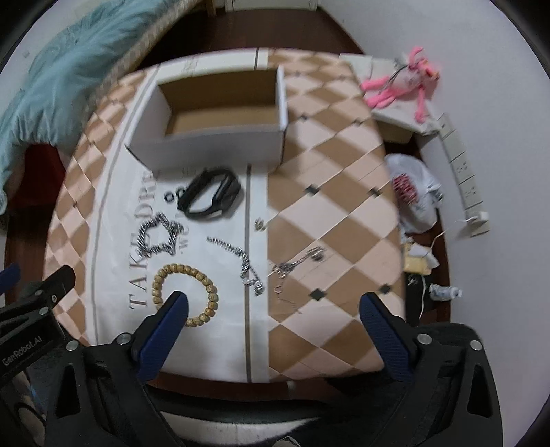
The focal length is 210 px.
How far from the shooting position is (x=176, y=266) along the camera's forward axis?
22.1cm

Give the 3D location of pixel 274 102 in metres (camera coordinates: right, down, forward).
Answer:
(0.002, -0.199, 0.277)

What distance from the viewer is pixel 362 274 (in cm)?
22.6

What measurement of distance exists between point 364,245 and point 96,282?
362mm

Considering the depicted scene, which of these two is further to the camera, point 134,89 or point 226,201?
point 134,89

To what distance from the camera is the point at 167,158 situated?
22.2cm

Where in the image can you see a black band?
(210, 198)

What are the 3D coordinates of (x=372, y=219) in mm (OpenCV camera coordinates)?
(122, -19, 240)

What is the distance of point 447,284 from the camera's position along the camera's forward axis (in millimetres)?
577

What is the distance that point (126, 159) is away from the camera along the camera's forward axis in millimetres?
258

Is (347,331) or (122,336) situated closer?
(122,336)

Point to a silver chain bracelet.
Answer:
(158,238)

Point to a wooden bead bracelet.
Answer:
(187, 294)

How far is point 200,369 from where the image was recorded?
0.654ft

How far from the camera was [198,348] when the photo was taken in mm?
205

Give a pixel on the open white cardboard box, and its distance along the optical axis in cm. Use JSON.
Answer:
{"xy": [213, 144], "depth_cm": 20.5}

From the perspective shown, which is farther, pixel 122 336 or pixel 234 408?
pixel 234 408

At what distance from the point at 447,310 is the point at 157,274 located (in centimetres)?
88.8

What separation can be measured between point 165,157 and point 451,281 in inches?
35.70

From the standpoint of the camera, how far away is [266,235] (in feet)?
0.772

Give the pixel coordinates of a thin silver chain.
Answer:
[245, 261]

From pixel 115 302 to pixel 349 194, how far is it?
0.334 metres
